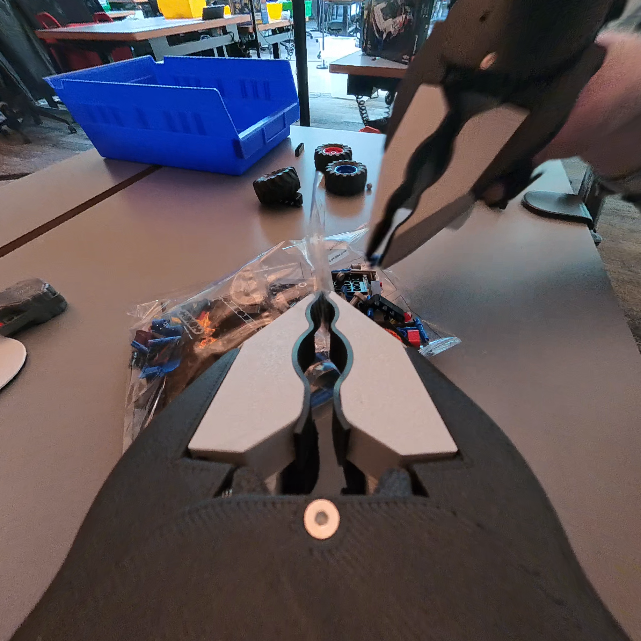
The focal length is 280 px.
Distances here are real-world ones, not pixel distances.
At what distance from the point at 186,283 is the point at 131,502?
0.240 meters

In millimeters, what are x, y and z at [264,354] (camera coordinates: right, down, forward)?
(-18, 11, 93)

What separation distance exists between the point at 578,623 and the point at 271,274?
235 millimetres

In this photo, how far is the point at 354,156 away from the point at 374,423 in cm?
48.8

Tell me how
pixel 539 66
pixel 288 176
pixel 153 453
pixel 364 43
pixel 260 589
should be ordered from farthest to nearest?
pixel 364 43 → pixel 288 176 → pixel 539 66 → pixel 153 453 → pixel 260 589

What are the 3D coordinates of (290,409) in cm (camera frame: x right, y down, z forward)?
(-0.8, 2.3, 7.4)

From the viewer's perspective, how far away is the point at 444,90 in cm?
16.0

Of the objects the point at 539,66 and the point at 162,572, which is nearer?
the point at 162,572

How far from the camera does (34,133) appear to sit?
9.389ft

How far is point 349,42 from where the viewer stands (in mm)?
4572

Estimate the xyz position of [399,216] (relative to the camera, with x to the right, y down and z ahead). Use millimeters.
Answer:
(92, -121, 328)

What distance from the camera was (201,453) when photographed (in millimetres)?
64

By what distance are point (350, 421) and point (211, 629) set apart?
0.140 ft

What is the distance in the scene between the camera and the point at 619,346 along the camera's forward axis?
208 mm

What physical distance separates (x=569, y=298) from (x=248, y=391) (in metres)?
0.290

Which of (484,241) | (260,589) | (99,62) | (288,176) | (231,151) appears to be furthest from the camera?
(99,62)

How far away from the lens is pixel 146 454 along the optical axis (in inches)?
2.50

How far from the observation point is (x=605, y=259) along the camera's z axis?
139.3cm

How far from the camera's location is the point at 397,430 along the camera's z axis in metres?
0.068

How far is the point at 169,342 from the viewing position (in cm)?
19.7

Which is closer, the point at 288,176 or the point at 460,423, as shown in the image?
the point at 460,423

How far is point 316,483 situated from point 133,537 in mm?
121

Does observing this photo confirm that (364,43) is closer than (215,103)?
No
